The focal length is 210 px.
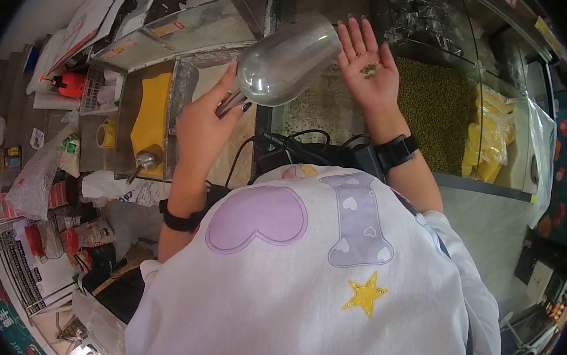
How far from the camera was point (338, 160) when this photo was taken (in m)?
0.294

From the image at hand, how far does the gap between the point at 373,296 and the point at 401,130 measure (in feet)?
0.746

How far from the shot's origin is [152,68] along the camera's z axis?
60.9 cm

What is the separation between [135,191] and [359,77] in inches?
60.55

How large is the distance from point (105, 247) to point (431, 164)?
2.692 metres

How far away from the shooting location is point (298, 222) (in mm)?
154

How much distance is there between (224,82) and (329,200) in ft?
0.580

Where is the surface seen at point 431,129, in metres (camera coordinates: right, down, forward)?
(0.423, -0.142, 0.476)

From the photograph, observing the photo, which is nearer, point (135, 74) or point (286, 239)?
point (286, 239)

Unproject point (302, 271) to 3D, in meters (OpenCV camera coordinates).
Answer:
(0.014, 0.066, 0.136)

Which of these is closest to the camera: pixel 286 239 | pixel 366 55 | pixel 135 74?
pixel 286 239

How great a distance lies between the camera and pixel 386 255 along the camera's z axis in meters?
0.133

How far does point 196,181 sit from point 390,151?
259 millimetres

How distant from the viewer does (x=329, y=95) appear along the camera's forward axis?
607 mm

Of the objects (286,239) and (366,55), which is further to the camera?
(366,55)

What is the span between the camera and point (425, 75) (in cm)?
43.6

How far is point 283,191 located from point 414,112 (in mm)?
511

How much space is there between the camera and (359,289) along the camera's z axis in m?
0.125

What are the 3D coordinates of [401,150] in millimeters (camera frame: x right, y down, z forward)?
(163, -39, 252)

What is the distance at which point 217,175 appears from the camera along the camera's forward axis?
652 mm

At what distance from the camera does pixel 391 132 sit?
0.848ft

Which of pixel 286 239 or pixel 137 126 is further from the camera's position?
pixel 137 126

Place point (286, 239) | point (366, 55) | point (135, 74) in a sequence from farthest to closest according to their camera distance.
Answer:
1. point (135, 74)
2. point (366, 55)
3. point (286, 239)
